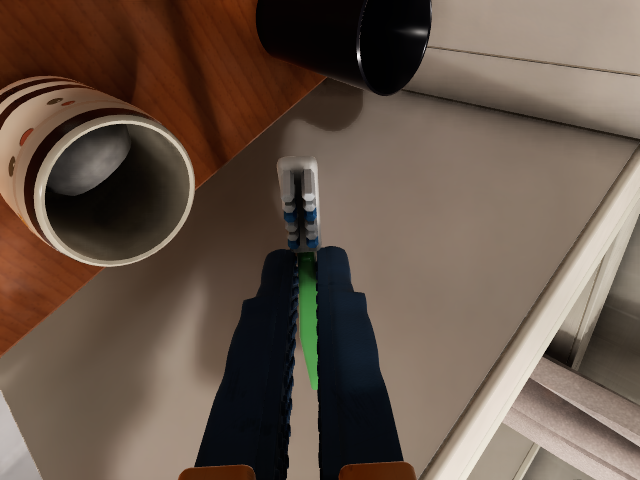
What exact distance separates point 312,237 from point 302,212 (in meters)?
0.010

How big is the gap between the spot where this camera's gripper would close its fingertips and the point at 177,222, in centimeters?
8.9

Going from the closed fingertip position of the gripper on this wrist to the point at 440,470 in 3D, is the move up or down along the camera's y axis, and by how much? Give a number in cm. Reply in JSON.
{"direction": "down", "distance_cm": 13.0}

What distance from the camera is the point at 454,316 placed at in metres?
0.326

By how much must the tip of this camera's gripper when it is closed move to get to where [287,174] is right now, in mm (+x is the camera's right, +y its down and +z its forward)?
(-5, -30, -42)

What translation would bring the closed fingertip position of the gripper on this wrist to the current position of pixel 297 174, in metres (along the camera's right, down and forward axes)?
(-0.002, -0.030, -0.040)

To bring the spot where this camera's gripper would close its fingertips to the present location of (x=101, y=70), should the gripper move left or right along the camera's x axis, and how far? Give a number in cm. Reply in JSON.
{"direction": "left", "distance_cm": 12.5}

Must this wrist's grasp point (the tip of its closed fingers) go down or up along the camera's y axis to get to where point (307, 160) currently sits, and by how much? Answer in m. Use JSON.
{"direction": "up", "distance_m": 0.034}

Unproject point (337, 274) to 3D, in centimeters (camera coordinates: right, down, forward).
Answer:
(0.6, 1.1, 14.1)

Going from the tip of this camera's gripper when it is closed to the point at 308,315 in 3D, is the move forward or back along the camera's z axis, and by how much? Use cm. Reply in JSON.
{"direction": "forward", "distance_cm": 2.1}

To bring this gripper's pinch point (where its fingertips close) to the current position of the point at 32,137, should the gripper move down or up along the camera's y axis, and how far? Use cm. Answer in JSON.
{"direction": "up", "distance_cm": 5.2}

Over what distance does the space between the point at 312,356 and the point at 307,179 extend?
125 millimetres

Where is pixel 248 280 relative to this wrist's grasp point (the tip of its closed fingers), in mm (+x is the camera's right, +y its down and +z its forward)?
(-62, 27, 238)

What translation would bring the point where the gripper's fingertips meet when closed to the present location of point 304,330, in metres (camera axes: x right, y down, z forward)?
(-0.002, 0.031, 0.032)

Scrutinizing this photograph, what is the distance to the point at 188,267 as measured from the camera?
17.31 inches

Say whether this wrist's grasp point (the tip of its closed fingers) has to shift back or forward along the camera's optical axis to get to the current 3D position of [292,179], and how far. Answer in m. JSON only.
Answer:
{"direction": "back", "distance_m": 0.042}

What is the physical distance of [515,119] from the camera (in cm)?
44.5

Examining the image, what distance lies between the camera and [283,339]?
11.0cm

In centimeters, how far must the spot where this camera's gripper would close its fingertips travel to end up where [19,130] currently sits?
13.4
